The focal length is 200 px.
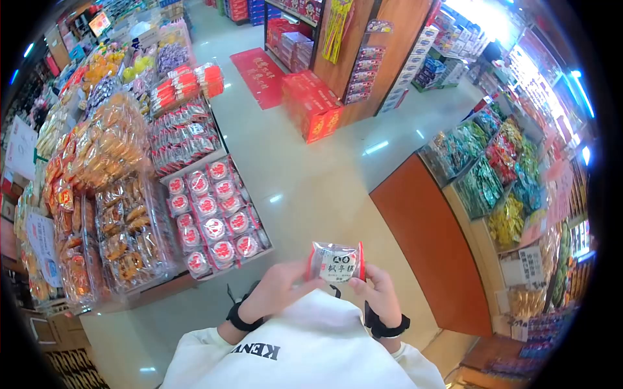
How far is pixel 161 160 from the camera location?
553 mm

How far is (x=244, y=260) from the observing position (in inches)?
21.01

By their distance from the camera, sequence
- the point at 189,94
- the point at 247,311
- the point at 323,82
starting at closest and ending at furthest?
the point at 247,311 → the point at 189,94 → the point at 323,82

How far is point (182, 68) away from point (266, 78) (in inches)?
62.99

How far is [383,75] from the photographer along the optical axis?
1479mm

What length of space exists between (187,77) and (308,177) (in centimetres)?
178.3

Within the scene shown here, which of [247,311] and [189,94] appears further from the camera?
[189,94]

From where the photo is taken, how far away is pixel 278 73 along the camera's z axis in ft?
7.10

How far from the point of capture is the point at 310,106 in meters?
1.47

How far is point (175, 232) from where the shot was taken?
1.802 ft

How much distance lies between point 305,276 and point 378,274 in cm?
11.7

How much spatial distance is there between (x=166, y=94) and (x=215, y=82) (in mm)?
241

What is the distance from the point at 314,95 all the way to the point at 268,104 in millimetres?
725

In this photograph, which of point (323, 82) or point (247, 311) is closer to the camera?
point (247, 311)

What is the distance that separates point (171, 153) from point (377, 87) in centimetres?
184.1

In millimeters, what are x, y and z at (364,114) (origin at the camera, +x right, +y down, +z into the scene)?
(691, -792, 1888)

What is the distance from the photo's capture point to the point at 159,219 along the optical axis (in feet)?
1.57

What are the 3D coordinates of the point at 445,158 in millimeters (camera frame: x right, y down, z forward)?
(800, -172, 857)

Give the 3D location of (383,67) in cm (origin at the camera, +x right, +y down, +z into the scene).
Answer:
(77.5, -111.0, 142.6)

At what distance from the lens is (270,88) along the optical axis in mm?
2086

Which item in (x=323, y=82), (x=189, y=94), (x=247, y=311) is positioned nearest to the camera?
(x=247, y=311)

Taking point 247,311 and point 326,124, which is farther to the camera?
point 326,124

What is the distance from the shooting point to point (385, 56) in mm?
1358
